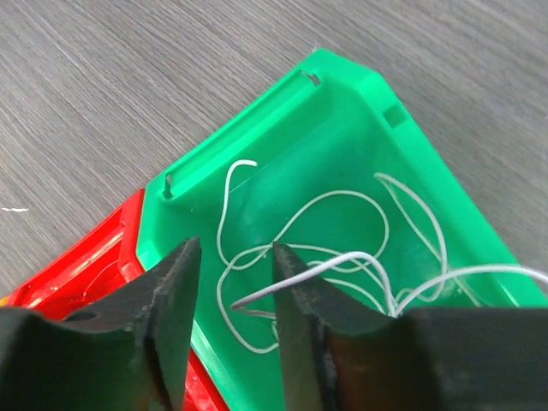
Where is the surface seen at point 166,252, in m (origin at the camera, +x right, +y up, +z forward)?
(-0.047, -0.020, 0.158)

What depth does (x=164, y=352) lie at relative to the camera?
8.4 centimetres

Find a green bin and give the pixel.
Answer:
(356,137)

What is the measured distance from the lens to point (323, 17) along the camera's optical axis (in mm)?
219

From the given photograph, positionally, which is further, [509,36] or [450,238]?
[509,36]

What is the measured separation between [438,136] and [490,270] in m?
0.100

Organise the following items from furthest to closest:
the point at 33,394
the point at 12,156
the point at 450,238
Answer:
1. the point at 12,156
2. the point at 450,238
3. the point at 33,394

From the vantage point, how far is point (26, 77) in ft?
0.853

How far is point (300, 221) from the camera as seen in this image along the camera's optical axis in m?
0.218

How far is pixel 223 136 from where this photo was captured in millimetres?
193

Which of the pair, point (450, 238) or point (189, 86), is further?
point (189, 86)

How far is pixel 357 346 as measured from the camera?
4.7 cm

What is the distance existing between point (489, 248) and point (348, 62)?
9.0cm

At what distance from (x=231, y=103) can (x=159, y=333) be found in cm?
17.7

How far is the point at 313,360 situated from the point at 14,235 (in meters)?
0.283

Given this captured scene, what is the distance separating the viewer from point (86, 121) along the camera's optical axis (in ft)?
0.820

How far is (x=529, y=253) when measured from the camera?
0.200 m

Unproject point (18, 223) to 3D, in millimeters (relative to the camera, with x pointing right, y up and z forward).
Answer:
(-193, -13, 262)
